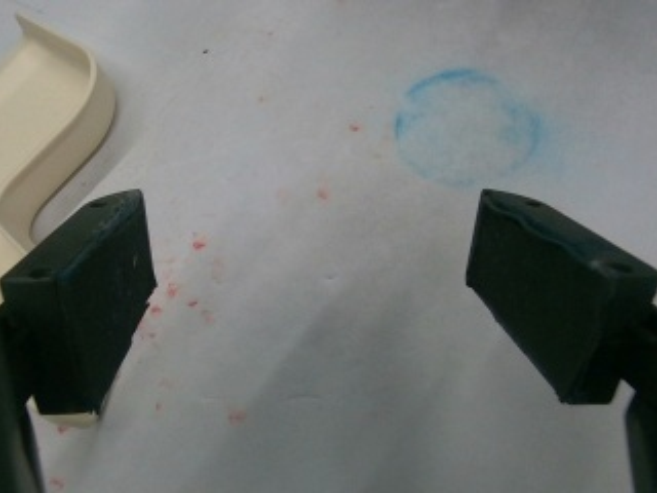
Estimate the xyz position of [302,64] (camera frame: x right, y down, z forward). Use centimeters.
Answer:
(-1.1, -7.4, 18.0)

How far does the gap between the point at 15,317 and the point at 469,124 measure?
0.14 m

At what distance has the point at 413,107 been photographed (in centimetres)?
16.1

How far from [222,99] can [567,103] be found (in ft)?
0.41

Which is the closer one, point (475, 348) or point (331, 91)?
point (475, 348)

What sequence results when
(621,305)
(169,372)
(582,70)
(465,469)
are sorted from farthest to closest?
1. (582,70)
2. (169,372)
3. (465,469)
4. (621,305)

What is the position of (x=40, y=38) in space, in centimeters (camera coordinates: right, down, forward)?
(-13.9, -10.1, 20.1)

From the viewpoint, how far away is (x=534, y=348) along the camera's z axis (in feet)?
0.28

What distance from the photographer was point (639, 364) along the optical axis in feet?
0.24

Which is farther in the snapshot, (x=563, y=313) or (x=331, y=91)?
(x=331, y=91)

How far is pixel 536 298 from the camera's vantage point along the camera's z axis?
0.09m

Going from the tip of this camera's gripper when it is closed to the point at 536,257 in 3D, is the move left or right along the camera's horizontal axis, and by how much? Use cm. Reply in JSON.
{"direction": "right", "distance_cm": 4.2}

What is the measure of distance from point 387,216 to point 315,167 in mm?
32

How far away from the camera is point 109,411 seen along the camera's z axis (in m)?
0.13

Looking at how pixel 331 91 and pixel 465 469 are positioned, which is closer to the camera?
pixel 465 469

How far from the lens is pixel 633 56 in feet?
0.51

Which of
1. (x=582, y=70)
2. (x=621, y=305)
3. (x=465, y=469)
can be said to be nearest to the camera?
(x=621, y=305)

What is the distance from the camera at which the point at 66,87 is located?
0.645 ft

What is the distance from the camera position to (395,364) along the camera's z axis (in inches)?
4.91

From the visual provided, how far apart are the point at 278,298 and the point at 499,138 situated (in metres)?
0.09

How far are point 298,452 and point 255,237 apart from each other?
6.8 centimetres

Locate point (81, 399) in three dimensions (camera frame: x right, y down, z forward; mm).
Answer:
(-43, 27, 74)

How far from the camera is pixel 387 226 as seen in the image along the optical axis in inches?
5.63

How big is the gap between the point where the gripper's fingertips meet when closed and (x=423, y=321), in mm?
46

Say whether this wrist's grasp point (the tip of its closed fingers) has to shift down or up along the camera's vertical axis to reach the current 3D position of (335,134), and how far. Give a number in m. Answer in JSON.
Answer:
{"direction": "up", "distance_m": 0.036}

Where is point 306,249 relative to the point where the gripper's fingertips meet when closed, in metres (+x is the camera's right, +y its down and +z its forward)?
(-0.002, 0.006, 0.036)

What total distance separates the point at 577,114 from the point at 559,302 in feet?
0.31
